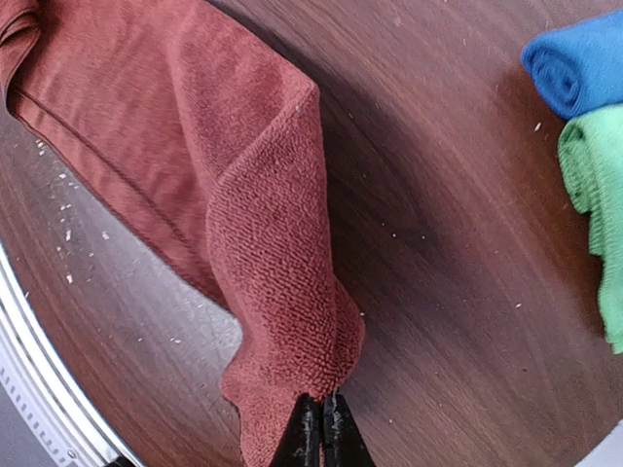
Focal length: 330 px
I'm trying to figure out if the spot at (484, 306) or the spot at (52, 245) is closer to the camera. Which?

The spot at (484, 306).

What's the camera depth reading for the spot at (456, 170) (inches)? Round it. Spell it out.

Seven inches.

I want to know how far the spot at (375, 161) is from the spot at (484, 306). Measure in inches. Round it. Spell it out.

Four inches.

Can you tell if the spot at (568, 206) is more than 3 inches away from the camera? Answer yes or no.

Yes.

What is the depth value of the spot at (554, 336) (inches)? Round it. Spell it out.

Seven inches.

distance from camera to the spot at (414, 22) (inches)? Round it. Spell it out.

Seven inches.

